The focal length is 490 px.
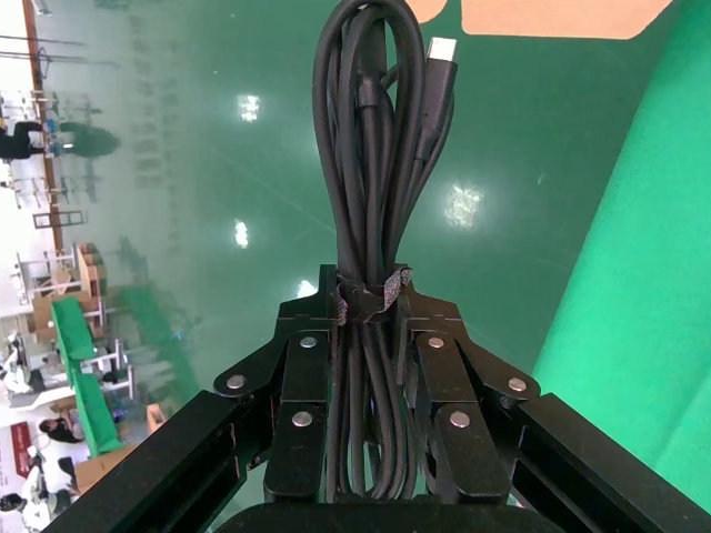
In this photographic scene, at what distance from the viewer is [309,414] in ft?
0.310

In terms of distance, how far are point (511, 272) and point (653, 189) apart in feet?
0.490

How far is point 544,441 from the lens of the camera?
0.315 feet

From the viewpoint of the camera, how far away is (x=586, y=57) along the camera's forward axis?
39.7 cm

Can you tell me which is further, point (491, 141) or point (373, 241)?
point (491, 141)

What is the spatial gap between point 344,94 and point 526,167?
1.195 feet

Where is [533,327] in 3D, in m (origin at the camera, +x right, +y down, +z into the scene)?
(0.176, 0.060, 0.484)

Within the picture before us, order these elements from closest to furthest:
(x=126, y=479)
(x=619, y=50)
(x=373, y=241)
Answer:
(x=126, y=479) < (x=373, y=241) < (x=619, y=50)

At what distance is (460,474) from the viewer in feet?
0.269

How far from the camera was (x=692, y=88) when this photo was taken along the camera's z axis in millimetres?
346

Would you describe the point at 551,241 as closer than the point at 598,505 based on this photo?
No

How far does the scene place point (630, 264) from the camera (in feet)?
1.317

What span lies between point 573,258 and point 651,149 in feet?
0.357

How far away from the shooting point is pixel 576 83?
1.336 feet

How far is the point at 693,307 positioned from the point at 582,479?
354 mm

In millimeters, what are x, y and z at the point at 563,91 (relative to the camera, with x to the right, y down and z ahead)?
(176, -149, 416)

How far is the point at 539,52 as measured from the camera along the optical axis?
0.424 m

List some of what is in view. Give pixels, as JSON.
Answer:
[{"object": "bundled black data cable", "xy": [372, 167]}]
